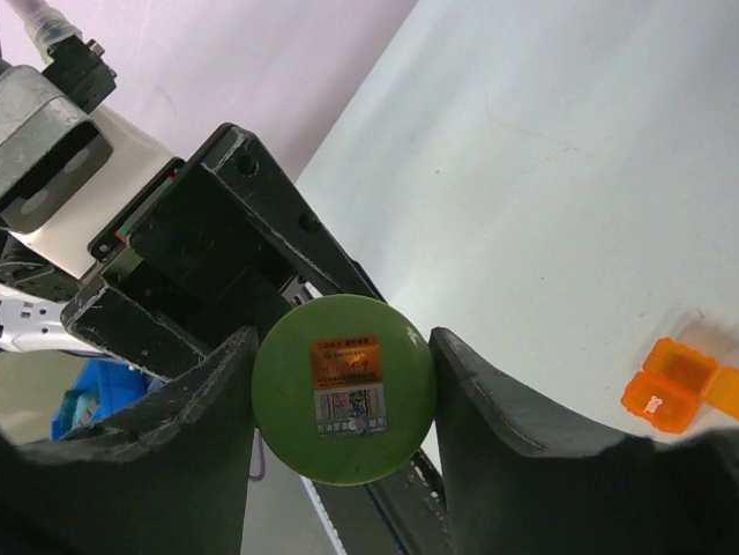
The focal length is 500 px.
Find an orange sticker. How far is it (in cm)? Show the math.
Position in the image: (346, 367)
Endpoints: (312, 366), (379, 359)
Size in the image = √((379 - 312)² + (366 - 359)²) = 67 px
Physical size ≈ 1.7 cm
Distance from the camera = focal length × physical size / size in the image = 500 × 1.7 / 67 = 12.7 cm
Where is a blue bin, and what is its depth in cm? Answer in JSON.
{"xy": [116, 382], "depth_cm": 85.9}
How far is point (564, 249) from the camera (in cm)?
44.1
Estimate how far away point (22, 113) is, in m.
0.13
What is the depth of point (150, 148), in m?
0.18
